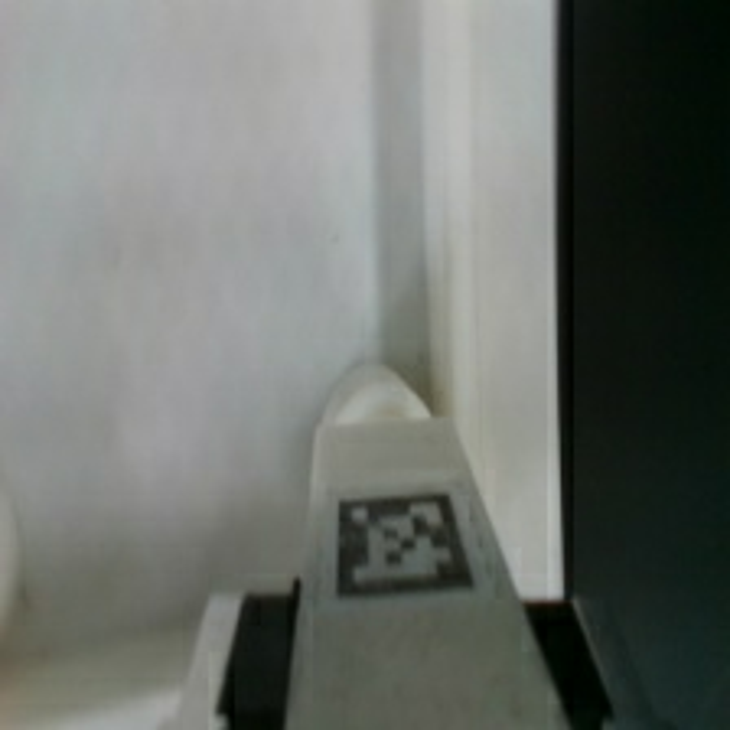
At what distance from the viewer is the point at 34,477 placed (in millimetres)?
139

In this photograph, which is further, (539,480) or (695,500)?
(695,500)

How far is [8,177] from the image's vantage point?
135 millimetres

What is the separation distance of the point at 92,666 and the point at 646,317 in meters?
0.171

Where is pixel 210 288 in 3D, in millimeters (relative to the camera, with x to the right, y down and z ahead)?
(-45, -11, 143)

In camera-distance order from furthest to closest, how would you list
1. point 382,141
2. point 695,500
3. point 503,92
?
point 695,500
point 382,141
point 503,92

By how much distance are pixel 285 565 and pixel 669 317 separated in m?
0.128

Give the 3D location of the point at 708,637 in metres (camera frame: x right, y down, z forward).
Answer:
(0.114, 0.053, 0.173)

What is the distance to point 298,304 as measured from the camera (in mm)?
147

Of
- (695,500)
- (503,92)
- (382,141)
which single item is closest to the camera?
(503,92)

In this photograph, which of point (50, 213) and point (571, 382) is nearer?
point (50, 213)

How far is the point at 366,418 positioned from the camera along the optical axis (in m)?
0.123

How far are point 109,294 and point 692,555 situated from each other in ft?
0.610

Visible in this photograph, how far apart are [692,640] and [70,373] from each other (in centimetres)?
19.8

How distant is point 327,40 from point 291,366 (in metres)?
0.052

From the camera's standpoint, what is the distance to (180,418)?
0.144 meters

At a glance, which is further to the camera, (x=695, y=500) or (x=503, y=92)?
(x=695, y=500)

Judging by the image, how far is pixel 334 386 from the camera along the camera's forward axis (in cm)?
14.9

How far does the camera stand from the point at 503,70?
0.127 metres

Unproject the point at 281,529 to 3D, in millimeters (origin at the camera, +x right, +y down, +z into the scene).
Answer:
(-26, 28, 149)

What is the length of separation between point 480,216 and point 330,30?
0.173 ft

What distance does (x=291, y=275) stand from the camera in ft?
0.479

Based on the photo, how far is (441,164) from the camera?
144 mm
